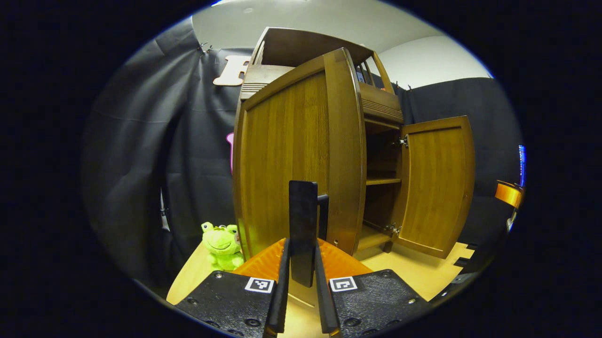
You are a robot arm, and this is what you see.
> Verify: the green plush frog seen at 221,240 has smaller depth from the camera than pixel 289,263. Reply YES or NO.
NO
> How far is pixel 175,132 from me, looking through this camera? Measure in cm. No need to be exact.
48 cm
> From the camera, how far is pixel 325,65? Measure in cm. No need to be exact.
14 cm
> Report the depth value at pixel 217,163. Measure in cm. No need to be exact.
61 cm
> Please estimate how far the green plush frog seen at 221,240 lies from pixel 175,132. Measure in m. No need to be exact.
0.55 m
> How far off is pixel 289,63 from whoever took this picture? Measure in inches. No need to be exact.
26 in
